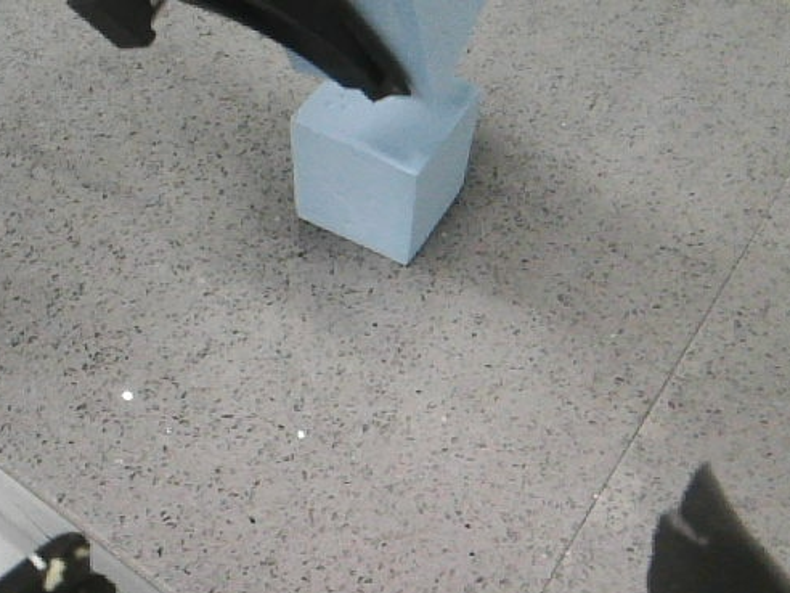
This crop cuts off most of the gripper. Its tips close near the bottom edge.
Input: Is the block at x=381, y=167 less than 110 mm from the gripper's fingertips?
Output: no
